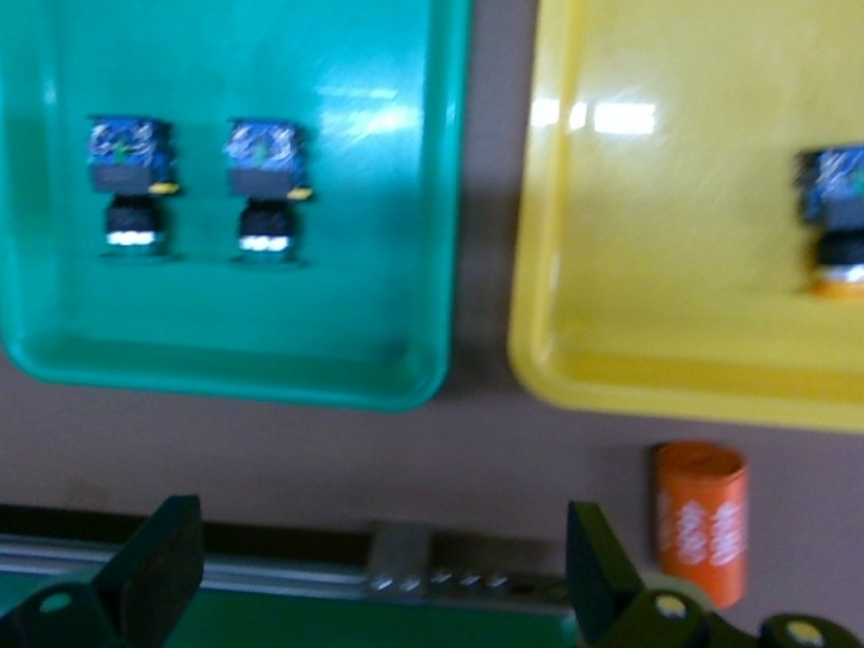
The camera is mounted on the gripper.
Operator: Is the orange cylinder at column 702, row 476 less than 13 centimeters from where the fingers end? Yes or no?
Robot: no
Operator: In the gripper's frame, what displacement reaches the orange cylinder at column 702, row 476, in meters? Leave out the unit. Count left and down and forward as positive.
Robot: [-0.157, 0.060, 0.162]
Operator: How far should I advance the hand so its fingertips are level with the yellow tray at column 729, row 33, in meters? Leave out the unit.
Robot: 0.168
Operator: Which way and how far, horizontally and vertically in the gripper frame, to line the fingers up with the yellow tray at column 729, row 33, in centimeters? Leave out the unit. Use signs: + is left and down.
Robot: [-16.3, -17.1]
